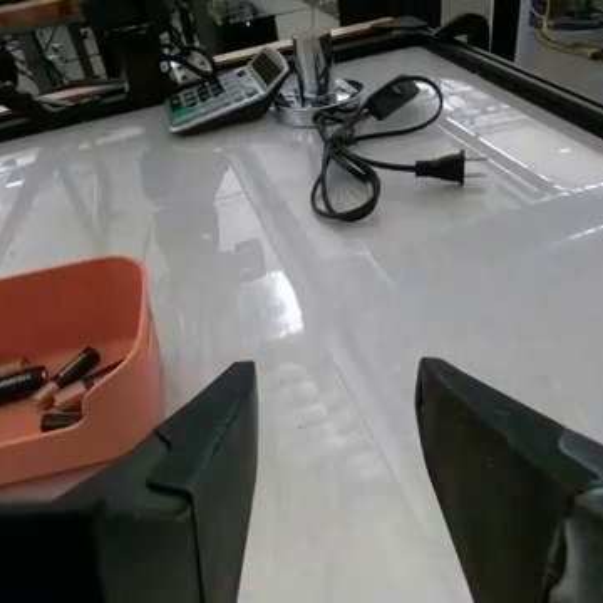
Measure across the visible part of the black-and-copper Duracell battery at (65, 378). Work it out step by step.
Actual size ≈ 4.1 cm
Edges: (37, 406), (95, 350)
Apparent size = √((95 − 37)² + (406 − 350)²) = 81 px
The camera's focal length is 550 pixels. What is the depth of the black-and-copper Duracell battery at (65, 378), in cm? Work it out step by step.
Depth = focal length × actual size ÷ apparent size = 550 × 4.1 ÷ 81 = 27.8 cm
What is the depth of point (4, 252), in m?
0.442
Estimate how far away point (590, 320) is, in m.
0.287
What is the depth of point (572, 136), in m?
0.448
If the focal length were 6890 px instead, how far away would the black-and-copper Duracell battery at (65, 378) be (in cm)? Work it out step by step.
Depth = focal length × actual size ÷ apparent size = 6890 × 4.1 ÷ 81 = 348.8 cm
